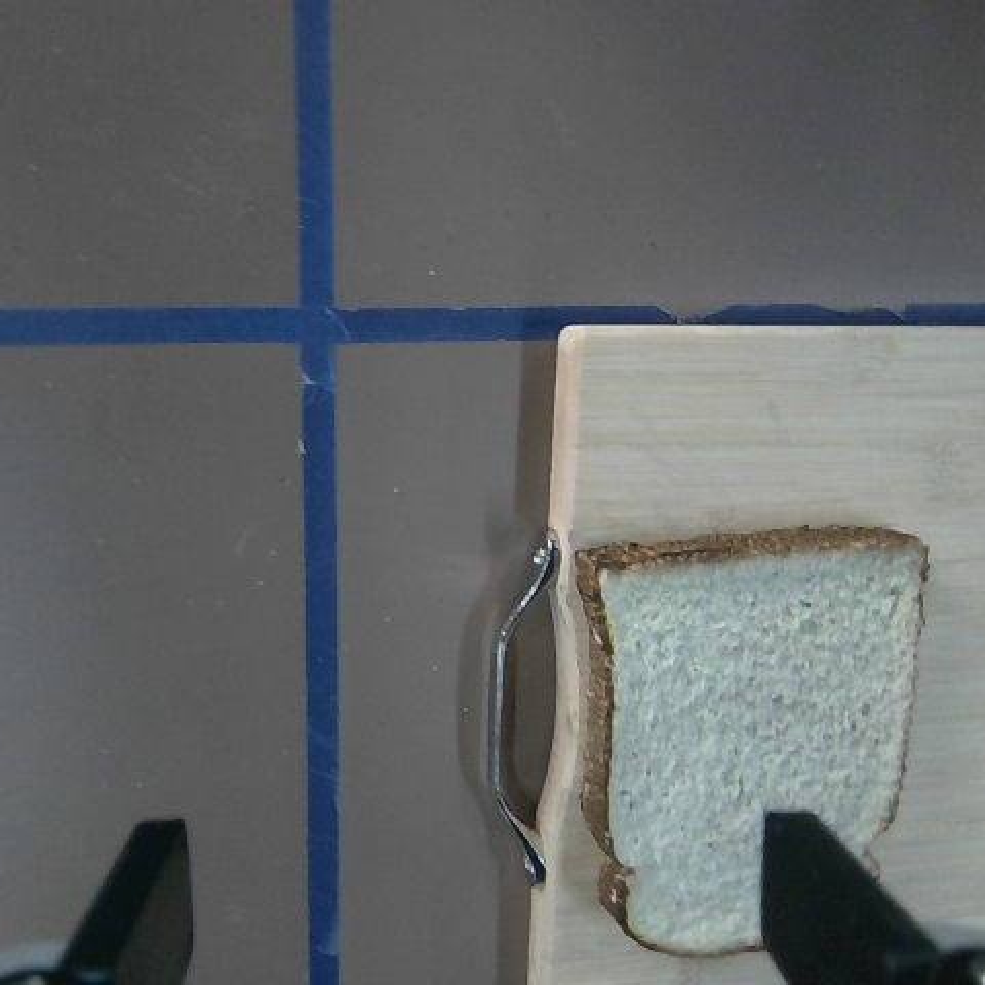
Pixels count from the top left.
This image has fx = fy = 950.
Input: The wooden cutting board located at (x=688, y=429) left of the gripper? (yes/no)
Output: No.
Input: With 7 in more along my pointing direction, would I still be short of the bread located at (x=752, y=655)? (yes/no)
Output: No.
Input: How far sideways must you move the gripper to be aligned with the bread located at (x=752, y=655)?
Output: Right: 9.5 cm.
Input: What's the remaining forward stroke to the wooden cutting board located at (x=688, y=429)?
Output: 12.9 cm.
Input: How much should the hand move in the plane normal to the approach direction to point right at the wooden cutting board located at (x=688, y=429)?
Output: Right: 7.4 cm, then up: 6.6 cm.
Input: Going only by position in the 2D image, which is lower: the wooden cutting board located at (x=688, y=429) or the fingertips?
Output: The fingertips.
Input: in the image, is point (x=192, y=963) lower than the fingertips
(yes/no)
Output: Yes.
